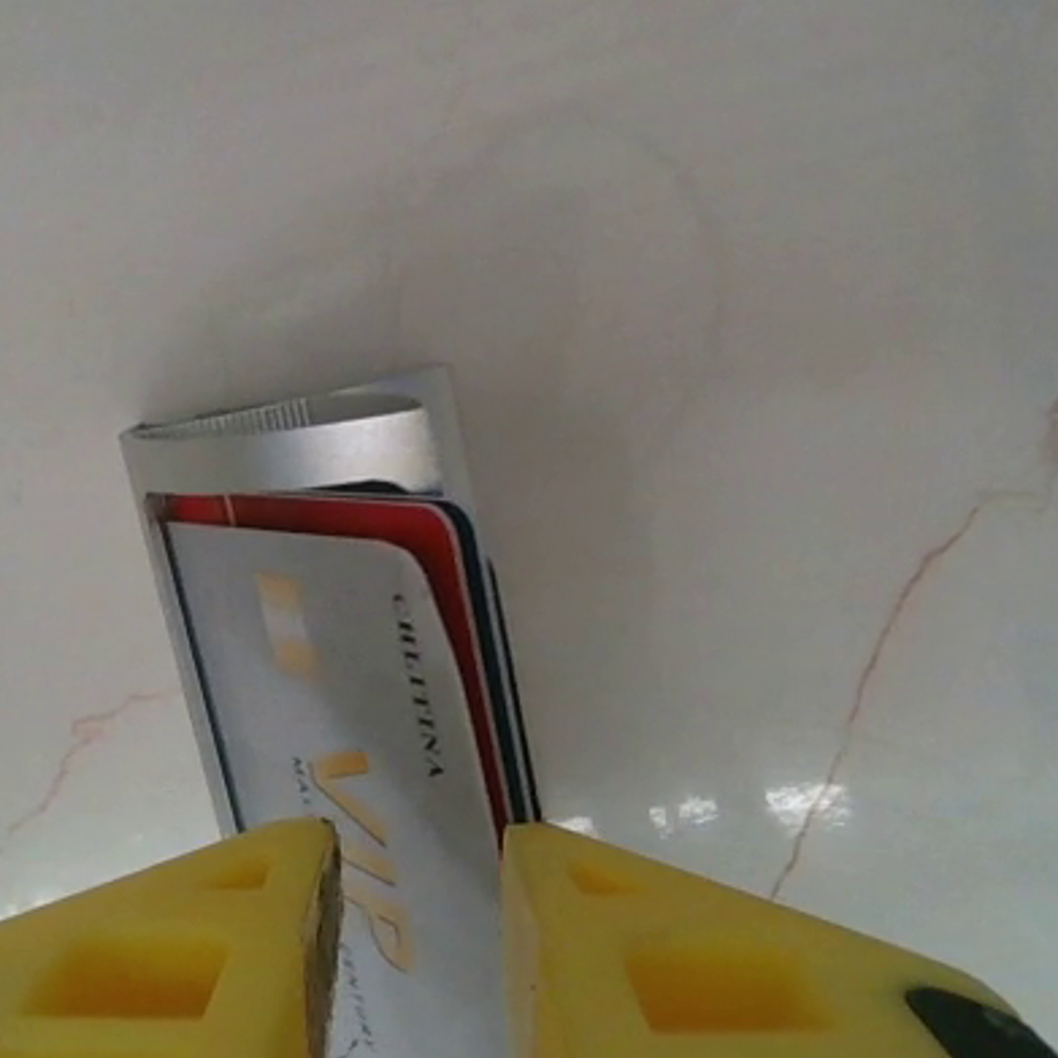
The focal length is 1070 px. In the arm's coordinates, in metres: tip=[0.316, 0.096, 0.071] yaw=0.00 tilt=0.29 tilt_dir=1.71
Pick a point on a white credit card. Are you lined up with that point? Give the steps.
White credit card: at (331, 675)
Where the gripper would land: (424, 832)
Error right in the image ≈ -0.010 m
Error up in the image ≈ 0.012 m
Image right, in the arm's axes = (cos(yaw), sin(yaw)) = (cos(0.00), sin(0.00)) = (1.000, 0.000)
Image up, in the arm's axes = (-sin(yaw), cos(yaw)) = (0.000, 1.000)
Move = error right × image right + error up × image up = -0.010 × (1.000, 0.000) + 0.012 × (0.000, 1.000) = (-0.010, 0.012) m
Target = tip + move = (0.316, 0.096) + (-0.010, 0.012) = (0.306, 0.108) m
Length of the move = √((-0.010)² + 0.012²) = 0.016 m
Lined up (within 0.02 m)? 0.016 < 0.02, so yes
